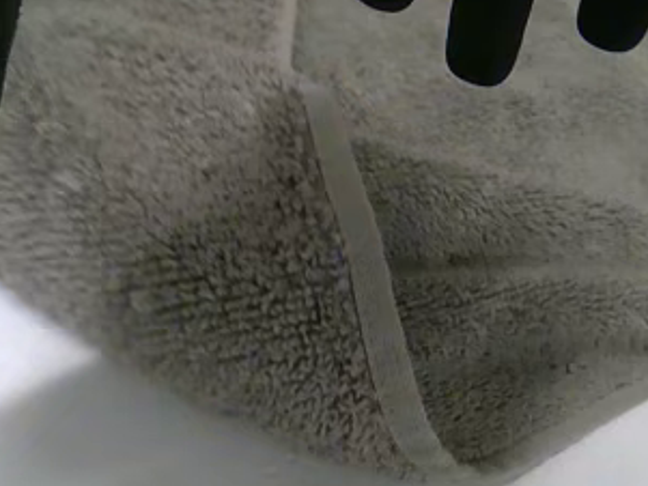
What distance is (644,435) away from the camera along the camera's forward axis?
0.222 meters

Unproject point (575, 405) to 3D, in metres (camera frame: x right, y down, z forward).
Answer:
(0.067, 0.043, 0.221)

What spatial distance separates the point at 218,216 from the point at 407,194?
69 millimetres

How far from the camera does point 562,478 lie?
0.661 ft

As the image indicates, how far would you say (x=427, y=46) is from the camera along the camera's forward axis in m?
0.314

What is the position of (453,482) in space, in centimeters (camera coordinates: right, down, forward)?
(2.9, 5.4, 18.7)

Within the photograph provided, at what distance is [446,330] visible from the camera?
219 millimetres

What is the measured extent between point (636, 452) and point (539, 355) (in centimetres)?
3.6

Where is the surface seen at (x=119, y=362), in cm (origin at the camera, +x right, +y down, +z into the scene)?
(-4.3, 2.5, 17.9)

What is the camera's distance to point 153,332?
0.607ft

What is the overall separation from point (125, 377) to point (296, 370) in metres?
0.036

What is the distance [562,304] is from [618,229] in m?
0.051

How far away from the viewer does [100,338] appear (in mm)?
181

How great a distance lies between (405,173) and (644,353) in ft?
0.293

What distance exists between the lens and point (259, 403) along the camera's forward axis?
18.2 centimetres

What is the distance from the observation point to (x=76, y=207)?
194mm

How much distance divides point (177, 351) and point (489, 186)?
0.121 meters

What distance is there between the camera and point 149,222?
195 mm
